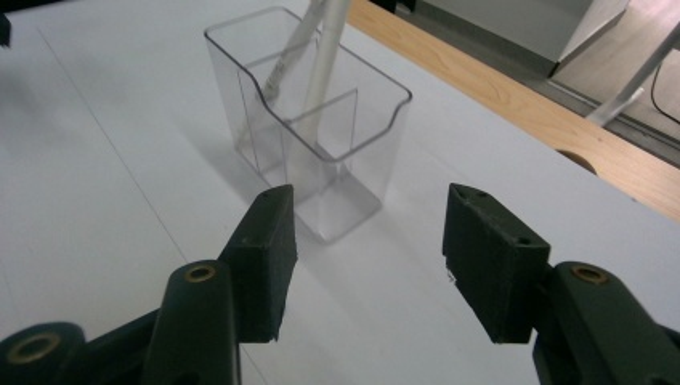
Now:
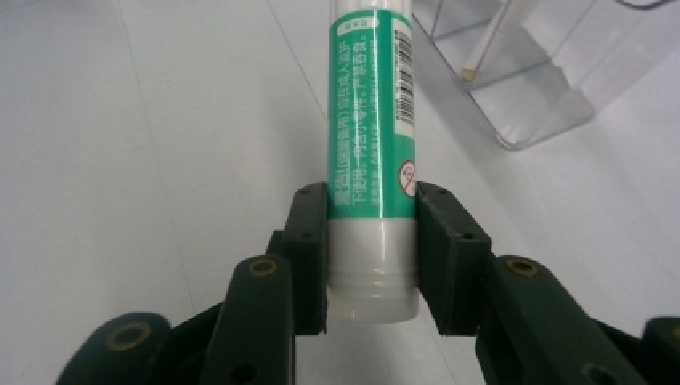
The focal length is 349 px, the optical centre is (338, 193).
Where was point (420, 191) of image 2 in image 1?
on the gripper
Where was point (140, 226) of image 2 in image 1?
out of view
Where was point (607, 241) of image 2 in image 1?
[404, 296]
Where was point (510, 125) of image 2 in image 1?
[325, 227]
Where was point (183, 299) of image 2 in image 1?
out of view
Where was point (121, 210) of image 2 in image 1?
out of view
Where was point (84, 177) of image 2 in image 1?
out of view
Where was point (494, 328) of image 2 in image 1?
on the gripper
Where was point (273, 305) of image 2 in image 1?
on the gripper
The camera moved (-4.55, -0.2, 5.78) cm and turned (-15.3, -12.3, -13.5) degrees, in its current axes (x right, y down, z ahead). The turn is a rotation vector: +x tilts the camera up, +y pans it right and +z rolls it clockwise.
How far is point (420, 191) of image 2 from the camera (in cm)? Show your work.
Match in image 1: it moves with the camera, so can't triangulate
Depth by eye ≈ 8.5 cm
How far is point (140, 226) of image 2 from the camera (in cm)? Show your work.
Match in image 1: out of view, so can't triangulate
Depth by eye ≈ 17.0 cm
